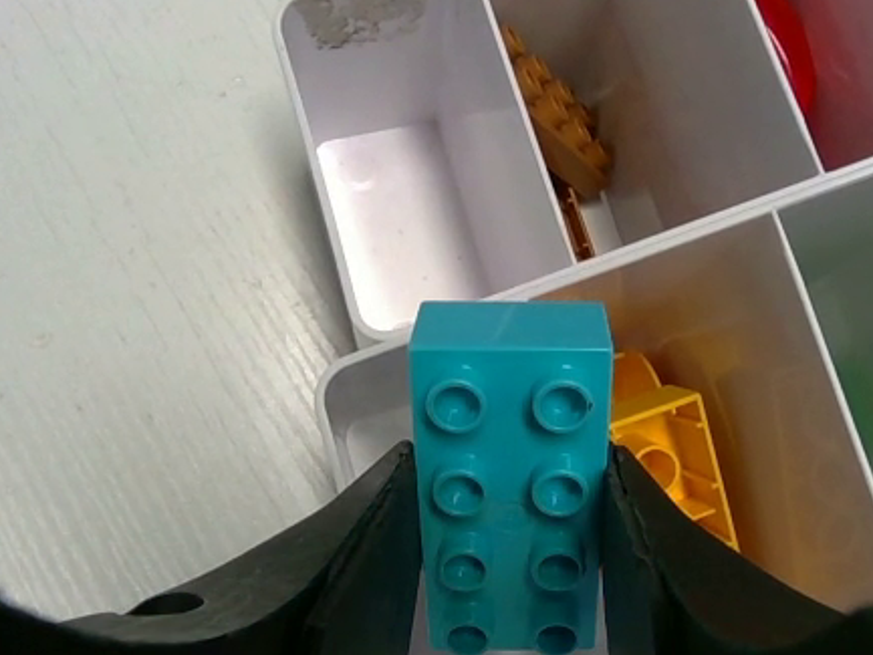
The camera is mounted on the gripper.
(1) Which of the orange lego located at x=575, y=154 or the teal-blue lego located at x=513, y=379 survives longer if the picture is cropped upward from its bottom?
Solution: the orange lego
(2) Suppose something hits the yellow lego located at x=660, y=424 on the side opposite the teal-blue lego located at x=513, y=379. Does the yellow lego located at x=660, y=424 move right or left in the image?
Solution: left
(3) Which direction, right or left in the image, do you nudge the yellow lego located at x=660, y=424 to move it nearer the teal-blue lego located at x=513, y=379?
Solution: left
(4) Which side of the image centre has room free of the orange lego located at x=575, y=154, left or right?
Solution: left
